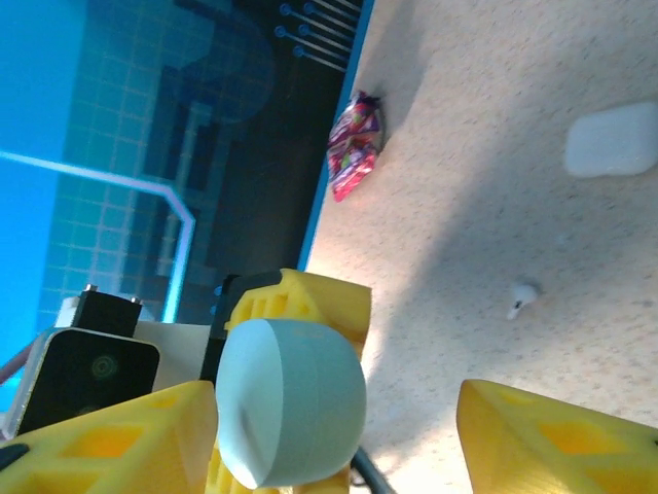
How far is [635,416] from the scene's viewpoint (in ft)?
0.77

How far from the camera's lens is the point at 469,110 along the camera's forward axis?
0.41 metres

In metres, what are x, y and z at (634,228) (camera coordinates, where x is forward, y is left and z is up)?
(0.252, -0.193, 0.014)

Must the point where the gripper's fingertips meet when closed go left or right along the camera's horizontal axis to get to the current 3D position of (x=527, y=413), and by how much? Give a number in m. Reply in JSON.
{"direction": "right", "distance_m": 0.034}

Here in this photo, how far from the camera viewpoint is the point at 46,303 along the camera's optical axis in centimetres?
63.1

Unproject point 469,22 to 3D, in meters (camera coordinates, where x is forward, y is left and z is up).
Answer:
(0.437, -0.152, 0.251)

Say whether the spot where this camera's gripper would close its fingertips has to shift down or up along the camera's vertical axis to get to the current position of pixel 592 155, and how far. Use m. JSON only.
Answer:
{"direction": "up", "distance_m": 0.098}

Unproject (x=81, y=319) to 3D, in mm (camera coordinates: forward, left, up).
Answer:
(156, 97, -27)

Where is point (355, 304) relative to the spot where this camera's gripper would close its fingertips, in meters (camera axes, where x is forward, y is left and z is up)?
(0.037, -0.007, 0.018)

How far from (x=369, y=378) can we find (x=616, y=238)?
310 millimetres

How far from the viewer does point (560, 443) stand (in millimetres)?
71

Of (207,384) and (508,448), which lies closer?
(508,448)

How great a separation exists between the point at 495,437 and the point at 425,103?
0.47 meters

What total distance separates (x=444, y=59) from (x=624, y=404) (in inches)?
15.37

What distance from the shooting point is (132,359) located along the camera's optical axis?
15.6 centimetres

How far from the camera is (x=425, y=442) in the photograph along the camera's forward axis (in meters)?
0.38

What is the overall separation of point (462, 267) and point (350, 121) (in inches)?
11.57

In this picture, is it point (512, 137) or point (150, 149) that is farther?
point (150, 149)

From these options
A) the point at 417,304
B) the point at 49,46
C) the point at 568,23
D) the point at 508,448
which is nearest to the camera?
the point at 508,448

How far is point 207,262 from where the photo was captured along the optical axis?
71.8 centimetres

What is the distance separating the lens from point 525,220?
0.33 m

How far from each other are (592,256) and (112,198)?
64.8 cm

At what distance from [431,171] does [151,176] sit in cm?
45.5

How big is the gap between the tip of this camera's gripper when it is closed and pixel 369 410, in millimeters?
412

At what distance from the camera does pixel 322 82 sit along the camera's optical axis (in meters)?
0.73

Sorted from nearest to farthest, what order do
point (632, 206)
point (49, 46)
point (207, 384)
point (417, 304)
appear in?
point (207, 384), point (632, 206), point (417, 304), point (49, 46)

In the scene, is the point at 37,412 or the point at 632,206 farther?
the point at 632,206
